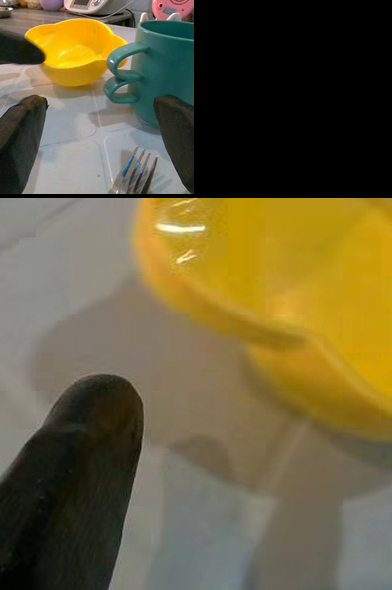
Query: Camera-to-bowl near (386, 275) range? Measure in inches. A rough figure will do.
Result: About 6 in.
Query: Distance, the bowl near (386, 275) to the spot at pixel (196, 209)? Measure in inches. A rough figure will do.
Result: About 3 in.
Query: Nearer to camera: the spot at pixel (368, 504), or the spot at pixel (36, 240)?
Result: The spot at pixel (368, 504).
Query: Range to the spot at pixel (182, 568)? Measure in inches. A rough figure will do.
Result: About 5 in.
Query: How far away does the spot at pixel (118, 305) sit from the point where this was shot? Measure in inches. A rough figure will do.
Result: About 7 in.
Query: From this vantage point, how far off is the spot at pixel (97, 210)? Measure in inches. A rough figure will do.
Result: About 7 in.
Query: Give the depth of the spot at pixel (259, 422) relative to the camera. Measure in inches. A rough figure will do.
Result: About 6 in.
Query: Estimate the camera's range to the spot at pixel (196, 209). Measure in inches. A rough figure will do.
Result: About 5 in.
